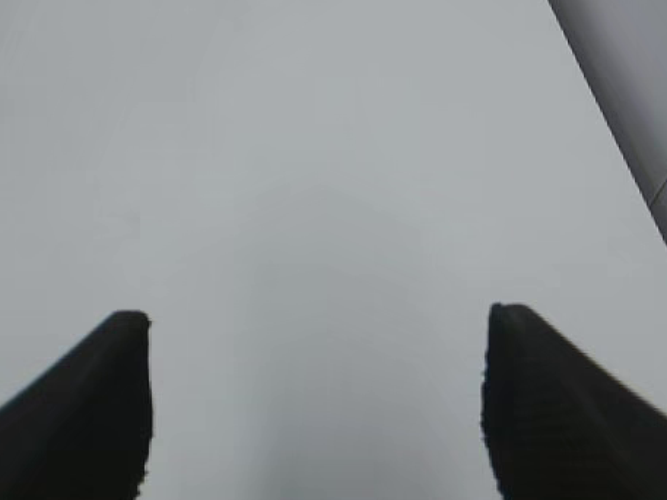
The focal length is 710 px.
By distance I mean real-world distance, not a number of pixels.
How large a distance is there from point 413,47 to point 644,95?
0.166 meters

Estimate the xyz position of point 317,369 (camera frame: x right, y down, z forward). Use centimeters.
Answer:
(-0.9, 6.3, 38.2)

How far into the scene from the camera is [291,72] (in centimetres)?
51.4

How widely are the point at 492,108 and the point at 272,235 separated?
0.189 meters

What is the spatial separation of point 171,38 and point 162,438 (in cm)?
30.5

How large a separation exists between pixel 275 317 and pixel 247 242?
53mm

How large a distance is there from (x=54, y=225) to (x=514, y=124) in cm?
30.7

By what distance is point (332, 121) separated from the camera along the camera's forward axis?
487 mm

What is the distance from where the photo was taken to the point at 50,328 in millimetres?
388

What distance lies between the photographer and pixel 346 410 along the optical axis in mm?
370

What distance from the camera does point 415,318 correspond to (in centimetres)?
40.3

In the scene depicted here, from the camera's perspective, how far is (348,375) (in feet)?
1.251

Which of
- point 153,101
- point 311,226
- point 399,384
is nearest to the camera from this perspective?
point 399,384

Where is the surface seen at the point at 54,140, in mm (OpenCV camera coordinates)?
(-181, -71, 463)

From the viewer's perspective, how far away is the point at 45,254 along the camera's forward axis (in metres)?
0.414

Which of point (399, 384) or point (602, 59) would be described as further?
point (602, 59)

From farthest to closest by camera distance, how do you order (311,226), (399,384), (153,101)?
(153,101), (311,226), (399,384)

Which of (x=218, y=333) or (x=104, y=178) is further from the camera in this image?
(x=104, y=178)

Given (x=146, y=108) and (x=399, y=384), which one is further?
(x=146, y=108)

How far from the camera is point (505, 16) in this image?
0.564m

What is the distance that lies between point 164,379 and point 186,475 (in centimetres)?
5.1

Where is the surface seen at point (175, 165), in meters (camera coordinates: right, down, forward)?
(-0.101, -0.054, 0.458)

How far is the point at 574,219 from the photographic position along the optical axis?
1.473 feet
